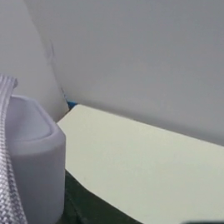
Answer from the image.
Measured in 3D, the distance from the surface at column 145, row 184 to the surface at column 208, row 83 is 8.1 in.
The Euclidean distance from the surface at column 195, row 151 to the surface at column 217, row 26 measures 9.8 in.
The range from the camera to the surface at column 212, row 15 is 22.7 in.
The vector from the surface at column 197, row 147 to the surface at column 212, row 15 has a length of 10.4 in.
